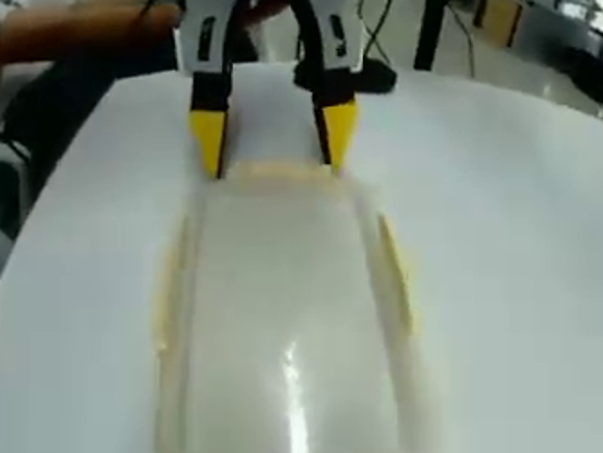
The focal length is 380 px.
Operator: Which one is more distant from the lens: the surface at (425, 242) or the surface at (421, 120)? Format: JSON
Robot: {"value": "surface at (421, 120)"}
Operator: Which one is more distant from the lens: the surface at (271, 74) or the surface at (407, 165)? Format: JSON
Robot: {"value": "surface at (271, 74)"}
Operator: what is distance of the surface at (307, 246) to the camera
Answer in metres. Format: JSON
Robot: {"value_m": 0.206}
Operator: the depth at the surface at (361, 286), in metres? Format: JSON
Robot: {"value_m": 0.188}
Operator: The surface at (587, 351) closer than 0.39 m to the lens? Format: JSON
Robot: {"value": true}
